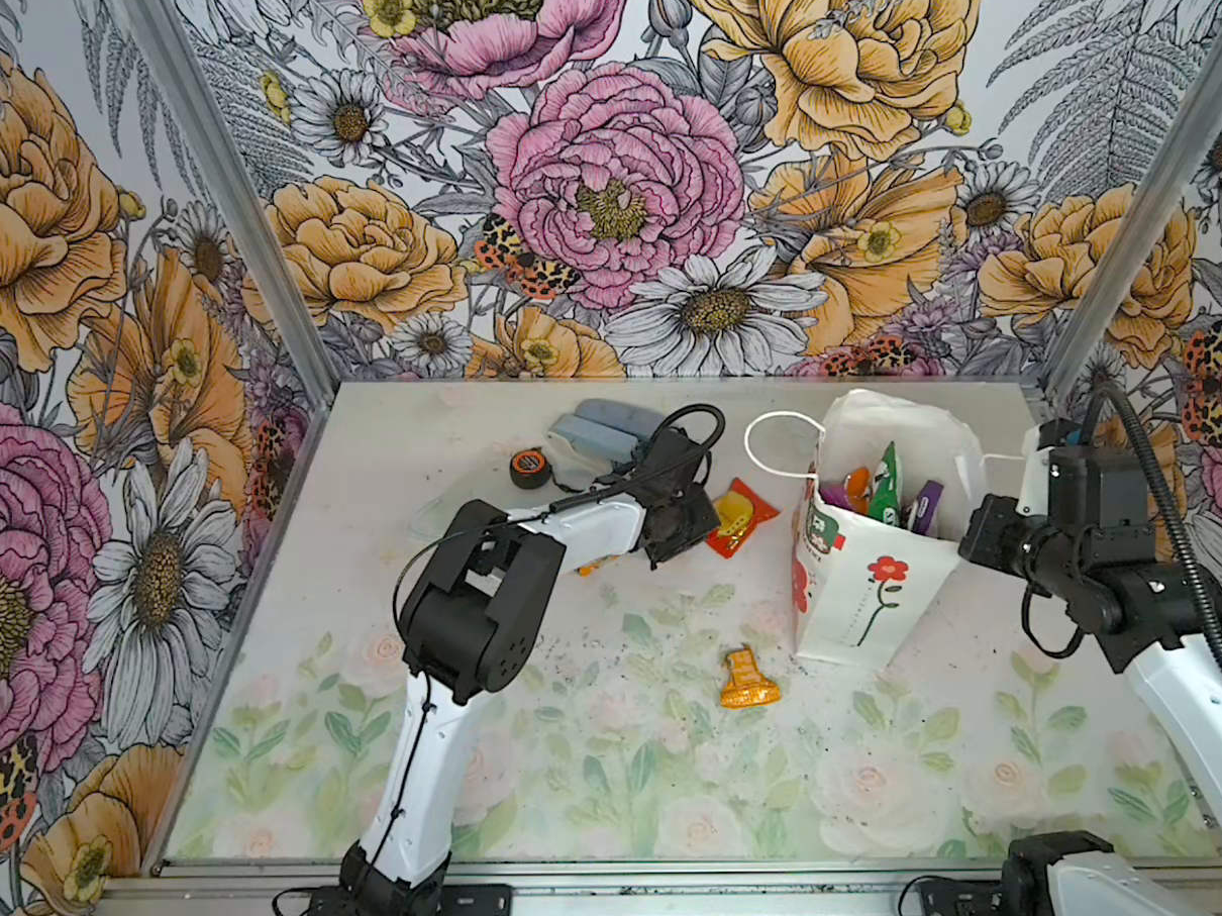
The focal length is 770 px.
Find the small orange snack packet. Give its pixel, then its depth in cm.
(744, 686), 90.0 cm
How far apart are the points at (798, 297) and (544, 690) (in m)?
0.664
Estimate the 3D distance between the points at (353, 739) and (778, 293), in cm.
81.7
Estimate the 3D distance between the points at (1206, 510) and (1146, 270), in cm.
34.1
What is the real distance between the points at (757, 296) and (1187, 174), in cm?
56.4
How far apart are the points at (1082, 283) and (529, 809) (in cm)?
104.5
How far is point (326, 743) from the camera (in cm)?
86.6
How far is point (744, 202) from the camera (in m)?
1.026
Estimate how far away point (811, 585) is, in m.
0.849
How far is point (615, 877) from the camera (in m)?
0.791
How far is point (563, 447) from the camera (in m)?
1.122
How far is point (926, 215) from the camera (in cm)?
104.3
